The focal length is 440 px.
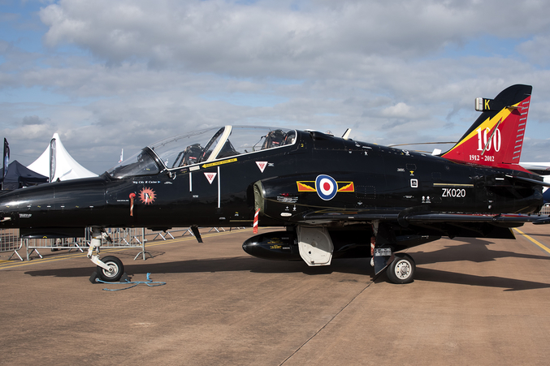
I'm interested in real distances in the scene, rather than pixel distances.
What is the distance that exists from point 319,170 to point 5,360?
20.1ft

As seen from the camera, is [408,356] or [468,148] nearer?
[408,356]

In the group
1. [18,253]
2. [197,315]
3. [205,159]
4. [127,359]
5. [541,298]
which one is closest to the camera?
[127,359]

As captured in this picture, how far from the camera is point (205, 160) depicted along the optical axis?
8.49 meters

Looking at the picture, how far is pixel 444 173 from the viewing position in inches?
394

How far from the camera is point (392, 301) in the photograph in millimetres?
7057

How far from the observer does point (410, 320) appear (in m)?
5.88

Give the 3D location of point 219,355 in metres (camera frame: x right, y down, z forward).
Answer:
(-0.57, 1.77, 4.53)

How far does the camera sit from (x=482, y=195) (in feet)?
33.7

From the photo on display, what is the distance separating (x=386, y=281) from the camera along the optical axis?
29.1 ft

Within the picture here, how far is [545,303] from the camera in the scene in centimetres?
682

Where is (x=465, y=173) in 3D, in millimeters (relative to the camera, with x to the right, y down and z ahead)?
(4398, -220, 10208)

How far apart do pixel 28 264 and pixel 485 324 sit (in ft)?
32.7

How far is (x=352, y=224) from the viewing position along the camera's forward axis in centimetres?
935

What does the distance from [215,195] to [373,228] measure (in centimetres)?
320

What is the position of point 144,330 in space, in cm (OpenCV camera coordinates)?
(-159, 180, 538)

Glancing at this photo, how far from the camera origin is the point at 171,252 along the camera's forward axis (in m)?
12.9

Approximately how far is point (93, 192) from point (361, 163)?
527 cm

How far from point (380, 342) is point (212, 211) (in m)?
4.42

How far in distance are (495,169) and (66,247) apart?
1140 cm

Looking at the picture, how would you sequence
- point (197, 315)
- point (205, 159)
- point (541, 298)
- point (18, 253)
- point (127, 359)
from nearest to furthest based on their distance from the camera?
point (127, 359)
point (197, 315)
point (541, 298)
point (205, 159)
point (18, 253)

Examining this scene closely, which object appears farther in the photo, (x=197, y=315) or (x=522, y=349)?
(x=197, y=315)

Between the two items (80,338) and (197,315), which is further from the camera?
(197,315)
